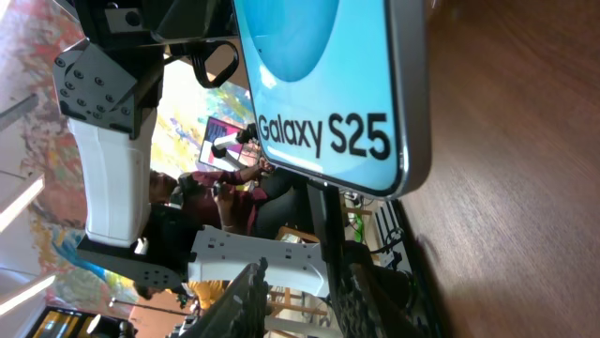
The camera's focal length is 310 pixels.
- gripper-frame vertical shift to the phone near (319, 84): 0.060 m up
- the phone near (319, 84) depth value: 0.067 m
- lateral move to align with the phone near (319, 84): 0.005 m right
